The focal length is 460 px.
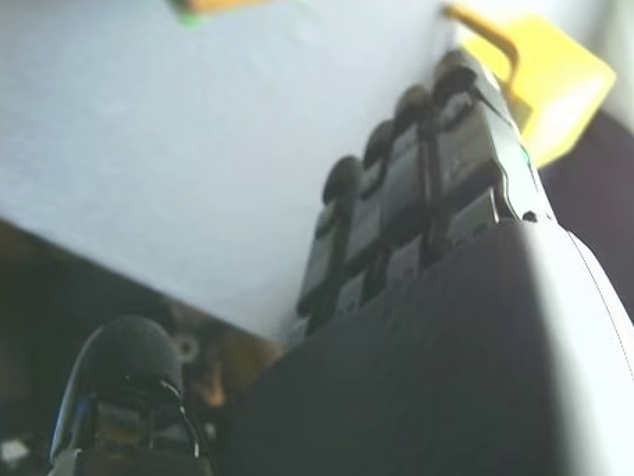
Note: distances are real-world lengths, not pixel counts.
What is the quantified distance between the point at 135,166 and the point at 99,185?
0.088ft

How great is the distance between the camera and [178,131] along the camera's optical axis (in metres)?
0.322

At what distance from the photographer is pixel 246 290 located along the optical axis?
54.2 centimetres

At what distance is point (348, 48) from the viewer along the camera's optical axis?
343 millimetres

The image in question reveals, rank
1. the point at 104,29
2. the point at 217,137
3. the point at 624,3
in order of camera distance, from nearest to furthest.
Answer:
the point at 104,29 → the point at 217,137 → the point at 624,3

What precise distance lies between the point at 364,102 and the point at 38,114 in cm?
24.5

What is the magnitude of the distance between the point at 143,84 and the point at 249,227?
19.2 centimetres

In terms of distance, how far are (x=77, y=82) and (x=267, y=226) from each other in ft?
0.772

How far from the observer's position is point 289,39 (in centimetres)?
31.1

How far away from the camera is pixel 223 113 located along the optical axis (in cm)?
32.9

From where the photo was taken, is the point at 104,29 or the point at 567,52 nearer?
the point at 104,29

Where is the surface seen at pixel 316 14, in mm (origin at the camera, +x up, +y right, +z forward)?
(151, 0, 307)

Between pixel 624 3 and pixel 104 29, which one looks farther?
pixel 624 3

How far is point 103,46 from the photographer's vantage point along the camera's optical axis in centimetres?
25.3

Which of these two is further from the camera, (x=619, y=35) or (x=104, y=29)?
(x=619, y=35)

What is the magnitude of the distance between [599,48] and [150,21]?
564mm

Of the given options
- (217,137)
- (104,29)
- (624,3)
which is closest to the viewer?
(104,29)

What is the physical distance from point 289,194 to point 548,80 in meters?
0.252

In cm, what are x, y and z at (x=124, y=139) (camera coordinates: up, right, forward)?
(6.3, -12.3, 30.4)

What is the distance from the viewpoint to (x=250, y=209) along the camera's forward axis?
431mm

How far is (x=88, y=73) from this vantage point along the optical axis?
0.259 meters

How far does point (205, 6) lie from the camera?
166 millimetres

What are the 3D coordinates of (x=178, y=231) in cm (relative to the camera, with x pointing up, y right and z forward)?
(0.6, -11.8, 40.2)
